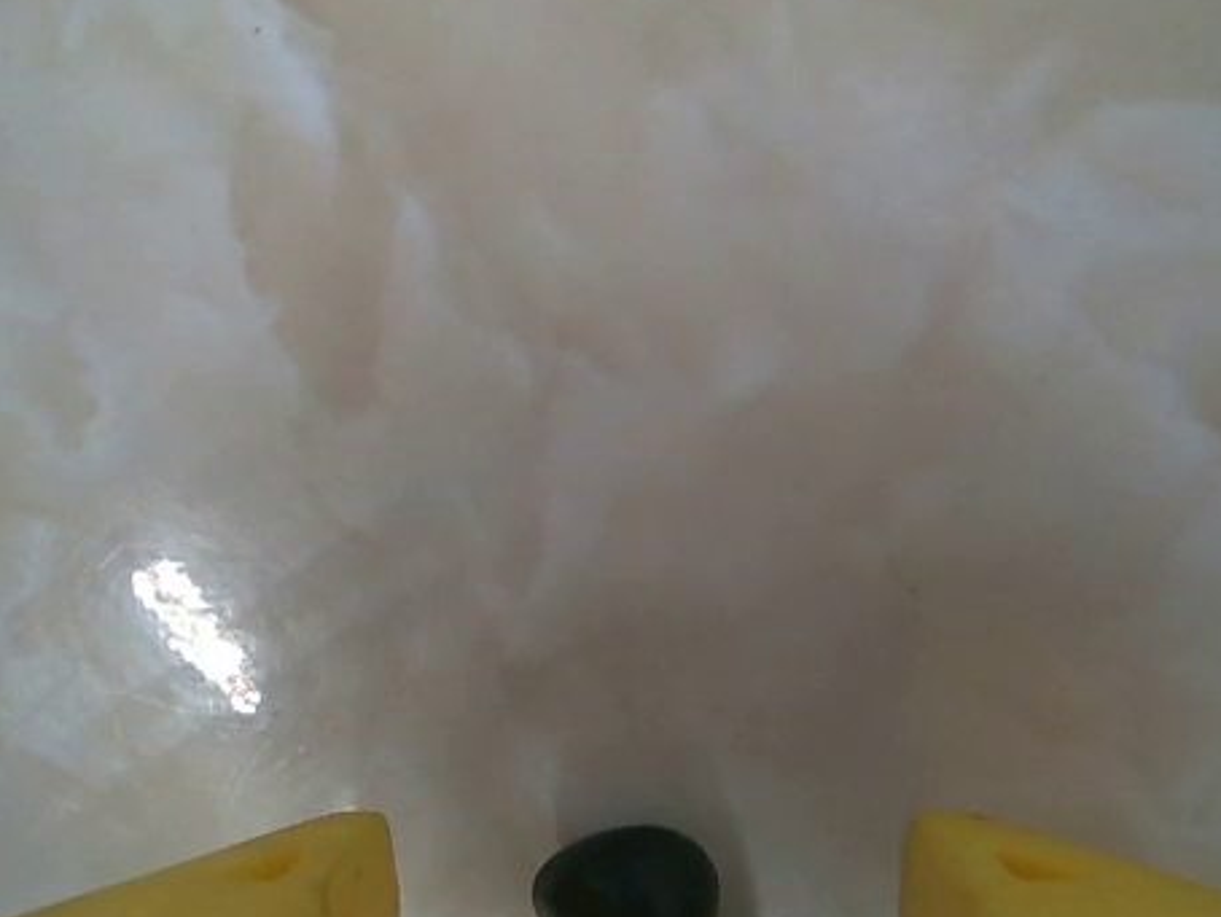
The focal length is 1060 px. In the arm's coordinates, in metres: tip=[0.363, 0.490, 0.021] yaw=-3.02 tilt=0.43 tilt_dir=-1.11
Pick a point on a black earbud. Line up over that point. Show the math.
Black earbud: pixel (627, 899)
Spot straight below the gripper: (650, 865)
Error right in the picture: about -0.002 m
Error up in the picture: about -0.002 m
Picture right, in the arm's axes = (cos(yaw), sin(yaw)) = (cos(-3.02), sin(-3.02)) = (-0.993, -0.121)
Picture up, in the arm's axes = (-sin(yaw), cos(yaw)) = (0.121, -0.993)
Move = error right * picture right + error up * picture up = -0.002 * (-0.993, -0.121) + (-0.002) * (0.121, -0.993) = (0.002, 0.002) m
Goal = tip + move = (0.363, 0.490) + (0.002, 0.002) = (0.365, 0.492) m
Length of the move = sqrt(0.002^2 + 0.002^2) = 0.003 m
Lined up before the move (within 0.02 m)? 0.003 < 0.02, so yes
